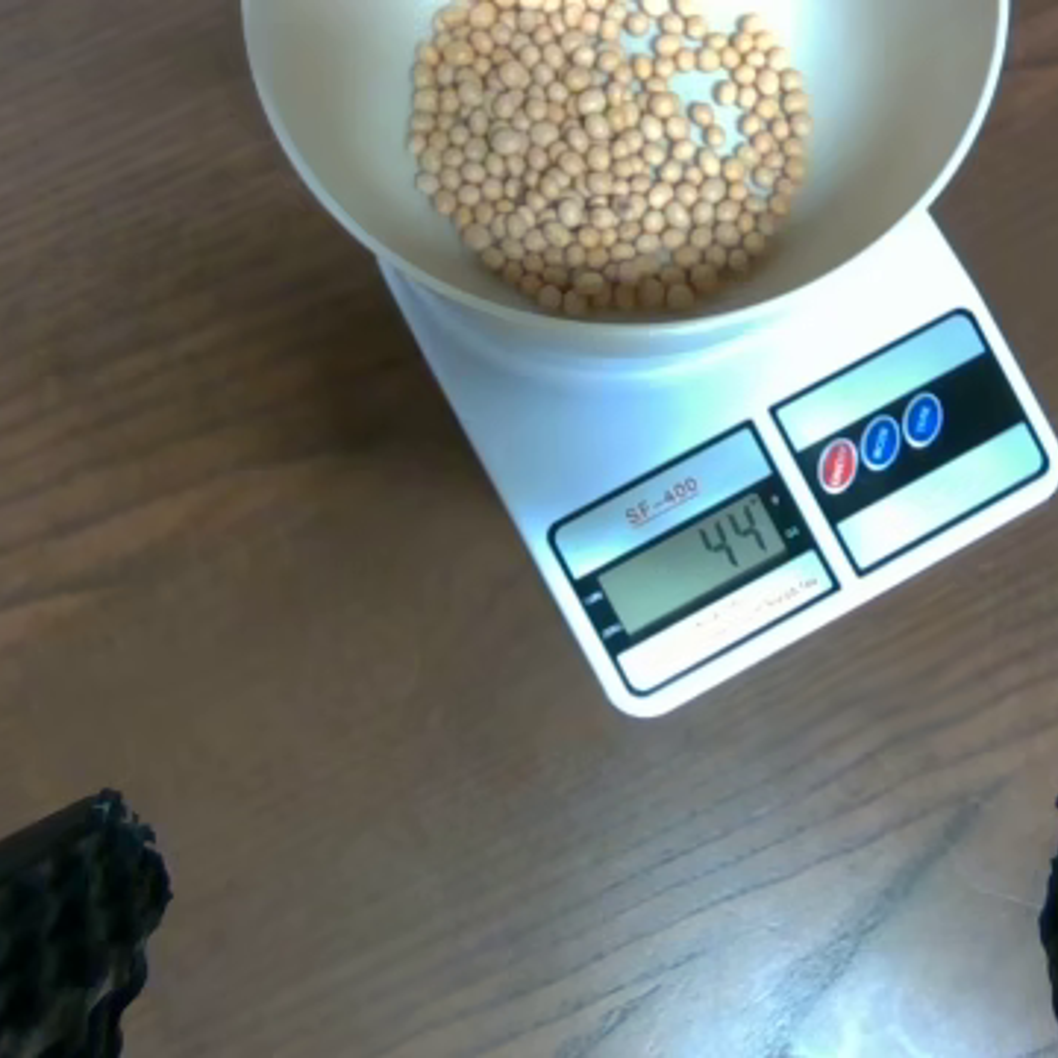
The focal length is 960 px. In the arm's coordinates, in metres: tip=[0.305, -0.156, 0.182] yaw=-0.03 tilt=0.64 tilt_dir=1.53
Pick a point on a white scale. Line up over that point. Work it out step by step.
White scale: pixel (736, 486)
Where the gripper would land: (602, 764)
Offset right in the image: about 0.037 m
Offset up in the image: about 0.079 m
Image right, in the arm's axes = (cos(yaw), sin(yaw)) = (cos(-0.03), sin(-0.03)) = (1.000, -0.030)
Image up, in the arm's axes = (-sin(yaw), cos(yaw)) = (0.030, 1.000)
Move = offset right * image right + offset up * image up = 0.037 * (1.000, -0.030) + 0.079 * (0.030, 1.000) = (0.039, 0.078) m
New position = tip + move = (0.305, -0.156) + (0.039, 0.078) = (0.344, -0.078) m
Length of the move = sqrt(0.039^2 + 0.078^2) = 0.087 m
Lined up to begin with (within 0.02 m)? 0.087 >= 0.02, so no
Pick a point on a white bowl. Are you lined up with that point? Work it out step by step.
White bowl: pixel (900, 57)
Where the gripper would land: (602, 764)
Offset right in the image: about 0.071 m
Offset up in the image: about 0.175 m
Image right, in the arm's axes = (cos(yaw), sin(yaw)) = (cos(-0.03), sin(-0.03)) = (1.000, -0.030)
Image up, in the arm's axes = (-sin(yaw), cos(yaw)) = (0.030, 1.000)
Move = offset right * image right + offset up * image up = 0.071 * (1.000, -0.030) + 0.175 * (0.030, 1.000) = (0.076, 0.173) m
New position = tip + move = (0.305, -0.156) + (0.076, 0.173) = (0.381, 0.017) m
Length of the move = sqrt(0.076^2 + 0.173^2) = 0.189 m
Lined up (within 0.02 m)? 0.189 >= 0.02, so no
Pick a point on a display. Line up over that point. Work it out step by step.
Display: pixel (730, 545)
Where the gripper would land: (602, 764)
Offset right in the image: about 0.035 m
Offset up in the image: about 0.062 m
Image right, in the arm's axes = (cos(yaw), sin(yaw)) = (cos(-0.03), sin(-0.03)) = (1.000, -0.030)
Image up, in the arm's axes = (-sin(yaw), cos(yaw)) = (0.030, 1.000)
Move = offset right * image right + offset up * image up = 0.035 * (1.000, -0.030) + 0.062 * (0.030, 1.000) = (0.037, 0.061) m
New position = tip + move = (0.305, -0.156) + (0.037, 0.061) = (0.342, -0.095) m
Length of the move = sqrt(0.037^2 + 0.061^2) = 0.071 m
Lined up to begin with (within 0.02 m)? 0.071 >= 0.02, so no
